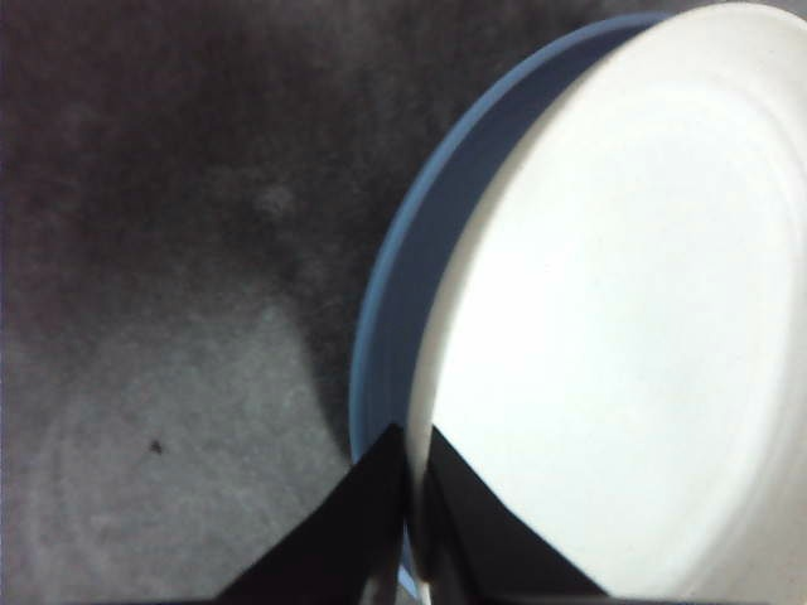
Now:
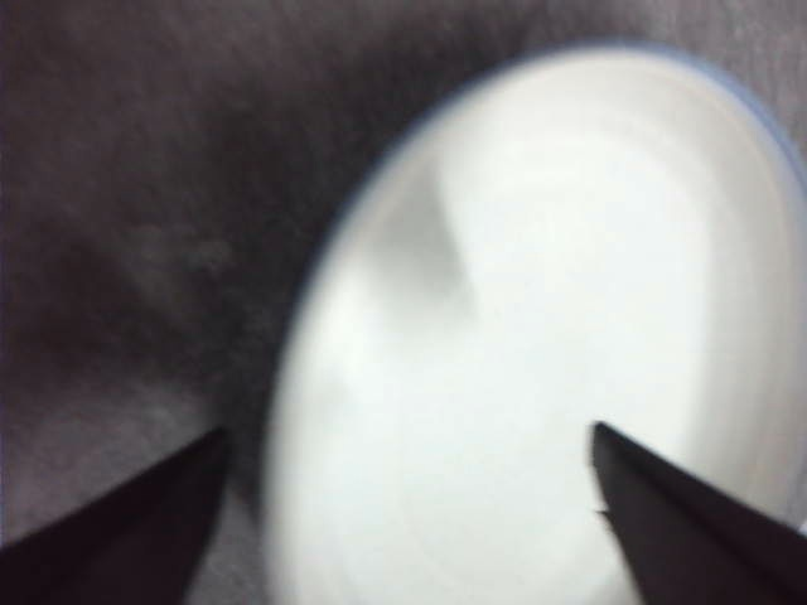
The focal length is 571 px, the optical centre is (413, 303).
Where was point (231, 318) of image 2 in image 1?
[286, 262]
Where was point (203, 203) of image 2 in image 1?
[273, 150]
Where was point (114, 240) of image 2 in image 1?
[190, 174]
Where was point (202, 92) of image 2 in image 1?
[284, 45]
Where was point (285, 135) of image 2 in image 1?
[354, 95]
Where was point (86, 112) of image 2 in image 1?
[179, 51]
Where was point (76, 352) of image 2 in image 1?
[144, 276]
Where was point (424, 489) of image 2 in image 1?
hidden
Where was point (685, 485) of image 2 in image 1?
on the gripper
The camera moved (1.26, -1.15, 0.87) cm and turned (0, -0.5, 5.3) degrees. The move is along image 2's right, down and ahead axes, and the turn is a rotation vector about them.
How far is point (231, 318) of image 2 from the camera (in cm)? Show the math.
In image 1: (286, 262)
Lens distortion: small
Without the rotation = (286, 262) rotated by (0, 0.5, -5.3) degrees = (288, 274)
Disparity in x = 288 − 231 = 57 px
Pixels from centre = 288 − 413 = -125 px
Depth = (focal length × move right − pixels from centre × move ahead) / disparity = (571 × 1.26 − (-125) × 0.87) / 57 = (719.46 − (-108.75)) / 57 = 828.21 / 57 = 14.5 cm
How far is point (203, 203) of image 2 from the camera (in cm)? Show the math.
In image 1: (273, 150)
Lens distortion: small
Without the rotation = (273, 150) rotated by (0, 0.5, -5.3) degrees = (265, 164)
Disparity in x = 265 − 203 = 62 px
Pixels from centre = 265 − 413 = -148 px
Depth = (focal length × move right − pixels from centre × move ahead) / disparity = (571 × 1.26 − (-148) × 0.87) / 62 = (719.46 − (-128.76)) / 62 = 848.22 / 62 = 13.7 cm
